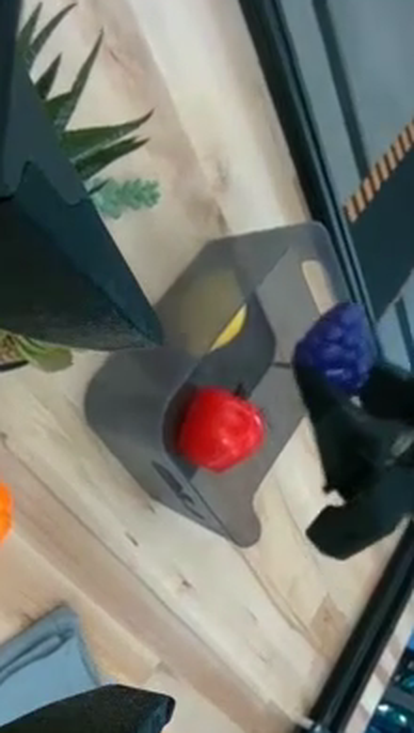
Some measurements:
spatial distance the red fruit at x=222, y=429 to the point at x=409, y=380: 12.8 centimeters
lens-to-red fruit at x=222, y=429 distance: 41.9 centimeters
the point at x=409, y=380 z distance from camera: 39.3 centimeters
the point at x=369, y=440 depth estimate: 34.0 centimeters
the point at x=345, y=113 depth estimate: 221.7 centimeters
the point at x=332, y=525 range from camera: 31.9 centimeters
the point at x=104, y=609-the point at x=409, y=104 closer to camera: the point at x=104, y=609
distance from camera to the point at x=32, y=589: 37.4 centimeters
